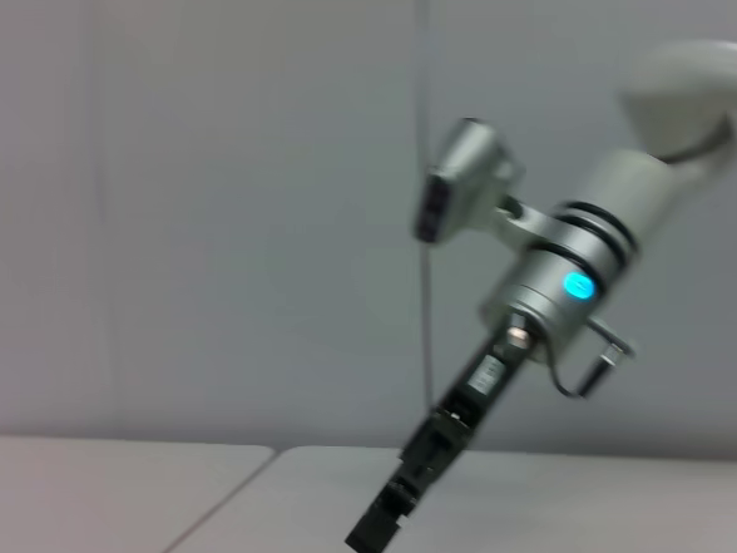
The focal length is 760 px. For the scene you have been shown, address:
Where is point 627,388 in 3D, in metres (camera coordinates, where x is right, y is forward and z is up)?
(0.244, 0.728, -0.106)

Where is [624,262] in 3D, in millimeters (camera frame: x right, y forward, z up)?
(155, 467, 8)

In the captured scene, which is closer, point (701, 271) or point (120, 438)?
point (701, 271)

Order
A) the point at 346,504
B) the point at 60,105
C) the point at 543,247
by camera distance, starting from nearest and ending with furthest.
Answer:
the point at 543,247 → the point at 346,504 → the point at 60,105

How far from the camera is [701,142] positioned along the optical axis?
0.489 metres

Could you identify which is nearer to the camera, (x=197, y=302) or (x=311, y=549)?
(x=311, y=549)

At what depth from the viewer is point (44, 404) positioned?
2.891 feet

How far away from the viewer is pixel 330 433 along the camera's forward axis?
807 mm

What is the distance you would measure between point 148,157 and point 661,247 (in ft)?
1.680

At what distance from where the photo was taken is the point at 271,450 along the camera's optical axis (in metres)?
0.794

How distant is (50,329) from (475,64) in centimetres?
54.5

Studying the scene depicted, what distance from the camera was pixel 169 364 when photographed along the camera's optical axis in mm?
837

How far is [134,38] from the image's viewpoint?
0.779 metres

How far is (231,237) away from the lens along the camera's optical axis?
79.4 centimetres

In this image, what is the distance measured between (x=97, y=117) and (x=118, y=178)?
0.066 meters

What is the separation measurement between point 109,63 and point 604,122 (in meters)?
0.492

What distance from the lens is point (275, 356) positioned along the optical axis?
0.807 meters

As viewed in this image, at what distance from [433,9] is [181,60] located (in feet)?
0.842

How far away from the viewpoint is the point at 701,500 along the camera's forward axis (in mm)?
628

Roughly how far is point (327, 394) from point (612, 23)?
1.460 ft

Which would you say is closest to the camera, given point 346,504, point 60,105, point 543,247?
point 543,247

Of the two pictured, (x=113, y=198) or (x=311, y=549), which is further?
(x=113, y=198)

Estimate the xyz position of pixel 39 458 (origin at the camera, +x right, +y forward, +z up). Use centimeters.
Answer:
(-34.9, 81.1, -19.4)
